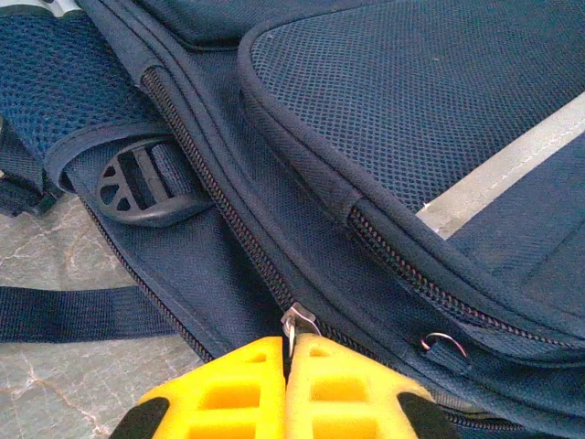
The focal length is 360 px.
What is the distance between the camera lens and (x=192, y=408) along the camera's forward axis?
2.38 inches

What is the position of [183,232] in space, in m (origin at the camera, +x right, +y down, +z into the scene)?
(-0.037, 0.004, 0.126)

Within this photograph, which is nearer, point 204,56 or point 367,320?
point 367,320

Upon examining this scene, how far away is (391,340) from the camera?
0.322ft

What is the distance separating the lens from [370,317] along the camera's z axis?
0.100m

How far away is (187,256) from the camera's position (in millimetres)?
123

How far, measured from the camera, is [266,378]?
69 millimetres

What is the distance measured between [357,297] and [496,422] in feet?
0.212

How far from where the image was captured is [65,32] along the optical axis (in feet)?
0.461

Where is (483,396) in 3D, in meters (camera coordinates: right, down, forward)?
(0.053, 0.048, 0.097)

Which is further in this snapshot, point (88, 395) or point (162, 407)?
point (88, 395)

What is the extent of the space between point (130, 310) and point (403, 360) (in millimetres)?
133

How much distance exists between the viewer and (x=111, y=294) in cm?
17.6

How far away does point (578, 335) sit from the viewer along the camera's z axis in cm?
9.1

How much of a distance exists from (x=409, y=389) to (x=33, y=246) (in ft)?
0.610

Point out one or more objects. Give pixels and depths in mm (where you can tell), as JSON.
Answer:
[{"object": "backpack", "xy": [411, 110]}, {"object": "black buckle", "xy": [137, 183], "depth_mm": 124}, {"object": "zipper teeth", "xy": [215, 192], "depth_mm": 111}]

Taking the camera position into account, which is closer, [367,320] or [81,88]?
[367,320]

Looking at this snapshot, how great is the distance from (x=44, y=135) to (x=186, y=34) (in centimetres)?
6.7
